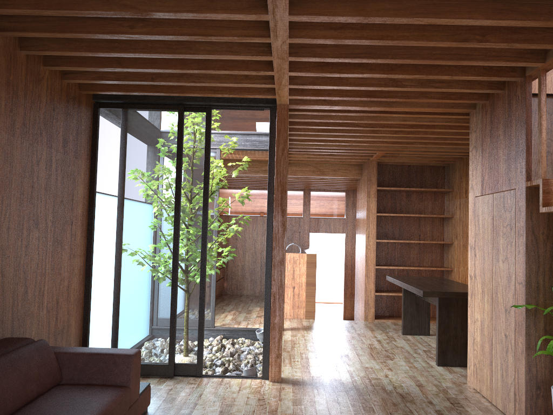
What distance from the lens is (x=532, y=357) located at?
2.77m

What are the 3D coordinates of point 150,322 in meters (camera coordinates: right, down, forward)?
(-1.11, 0.94, 3.98)

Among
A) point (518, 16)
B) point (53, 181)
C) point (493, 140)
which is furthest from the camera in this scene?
point (493, 140)

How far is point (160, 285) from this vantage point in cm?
400

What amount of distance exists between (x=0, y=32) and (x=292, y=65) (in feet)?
5.66

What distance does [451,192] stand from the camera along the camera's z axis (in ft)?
23.0

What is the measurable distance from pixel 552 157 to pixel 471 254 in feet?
3.64

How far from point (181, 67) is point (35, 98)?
38.3 inches

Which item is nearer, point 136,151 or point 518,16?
point 518,16

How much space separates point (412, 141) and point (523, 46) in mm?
2738

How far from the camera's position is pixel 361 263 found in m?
7.24

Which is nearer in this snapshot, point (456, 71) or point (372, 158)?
point (456, 71)

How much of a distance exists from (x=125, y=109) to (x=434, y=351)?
12.9ft

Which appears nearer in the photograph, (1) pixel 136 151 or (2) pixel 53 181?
(2) pixel 53 181

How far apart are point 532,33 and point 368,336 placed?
404cm

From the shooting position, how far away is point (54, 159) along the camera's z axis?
3.42 m

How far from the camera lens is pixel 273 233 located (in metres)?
3.97

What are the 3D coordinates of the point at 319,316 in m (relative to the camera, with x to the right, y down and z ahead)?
(0.70, 2.14, 9.61)

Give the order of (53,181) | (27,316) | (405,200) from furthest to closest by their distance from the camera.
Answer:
(405,200) > (53,181) > (27,316)

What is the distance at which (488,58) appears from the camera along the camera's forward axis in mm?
2926

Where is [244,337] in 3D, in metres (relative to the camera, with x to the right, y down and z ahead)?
(-0.50, 1.60, 6.00)

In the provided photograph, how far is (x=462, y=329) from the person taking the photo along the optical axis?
454 centimetres

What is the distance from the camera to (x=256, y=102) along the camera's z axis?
403cm
